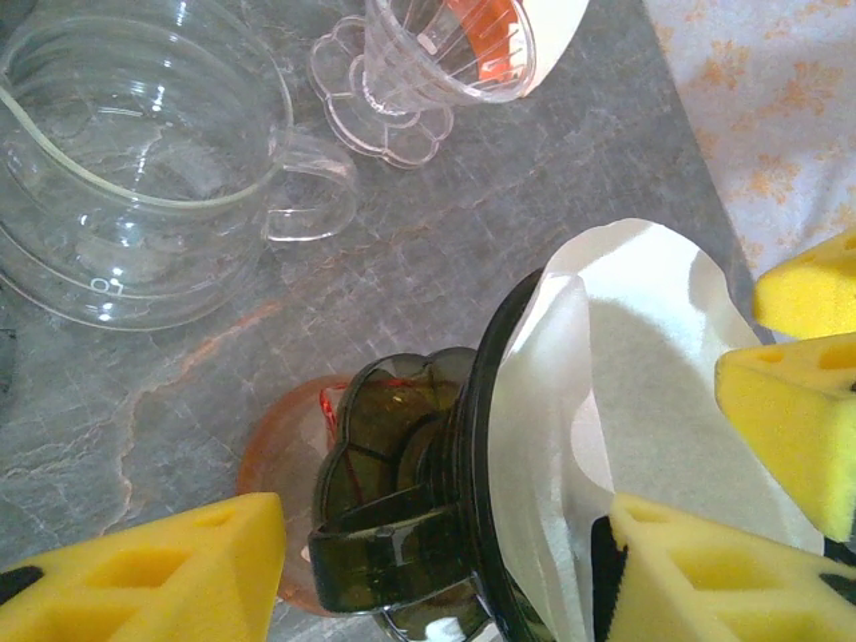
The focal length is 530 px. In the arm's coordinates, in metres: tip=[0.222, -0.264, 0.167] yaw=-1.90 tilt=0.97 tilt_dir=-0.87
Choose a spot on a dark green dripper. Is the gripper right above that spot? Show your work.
Dark green dripper: at (401, 534)
Going straight down, the gripper lands at: (428, 517)
Offset right in the picture ≈ -0.005 m
Offset up in the picture ≈ -0.003 m
Picture right, in the arm's axes = (cos(yaw), sin(yaw)) = (cos(-1.90), sin(-1.90)) = (-0.323, -0.946)
Picture up, in the arm's axes = (-sin(yaw), cos(yaw)) = (0.946, -0.323)
Move = offset right × picture right + offset up × picture up = -0.005 × (-0.323, -0.946) + (-0.003) × (0.946, -0.323) = (-0.001, 0.006) m
Target = tip + move = (0.222, -0.264) + (-0.001, 0.006) = (0.221, -0.258) m
Distance to move = √((-0.001)² + 0.006²) = 0.006 m
Lined up (within 0.02 m)? 0.006 < 0.02, so yes
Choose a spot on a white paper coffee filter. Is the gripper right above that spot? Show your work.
White paper coffee filter: at (629, 389)
Going straight down, the gripper lands at: (428, 517)
Offset right in the picture ≈ 0.073 m
Offset up in the picture ≈ 0.032 m
Picture right, in the arm's axes = (cos(yaw), sin(yaw)) = (cos(-1.90), sin(-1.90)) = (-0.323, -0.946)
Picture up, in the arm's axes = (-sin(yaw), cos(yaw)) = (0.946, -0.323)
Move = offset right × picture right + offset up × picture up = 0.073 × (-0.323, -0.946) + 0.032 × (0.946, -0.323) = (0.007, -0.079) m
Target = tip + move = (0.222, -0.264) + (0.007, -0.079) = (0.229, -0.343) m
Distance to move = √(0.007² + (-0.079)²) = 0.079 m
Lined up (within 0.02 m)? 0.079 ≥ 0.02, so no
